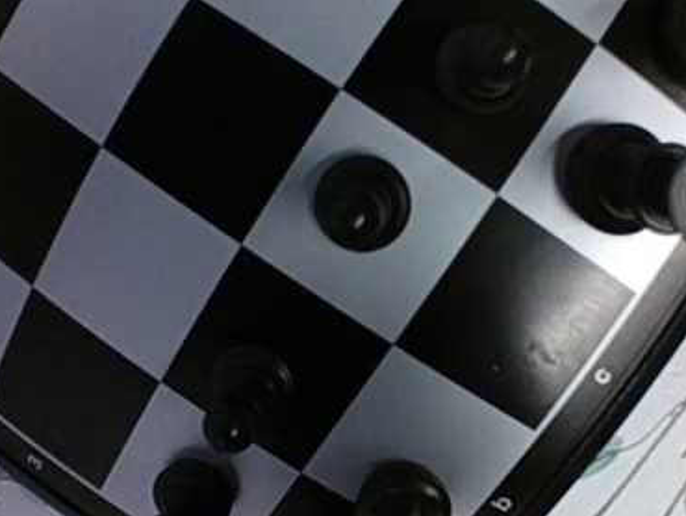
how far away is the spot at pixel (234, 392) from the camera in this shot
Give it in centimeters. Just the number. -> 11
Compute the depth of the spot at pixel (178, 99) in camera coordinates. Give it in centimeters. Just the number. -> 11
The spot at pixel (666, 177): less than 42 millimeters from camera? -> no
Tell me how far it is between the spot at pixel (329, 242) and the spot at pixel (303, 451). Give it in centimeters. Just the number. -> 4
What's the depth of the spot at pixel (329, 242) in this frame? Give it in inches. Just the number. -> 4
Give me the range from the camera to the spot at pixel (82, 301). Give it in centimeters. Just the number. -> 11
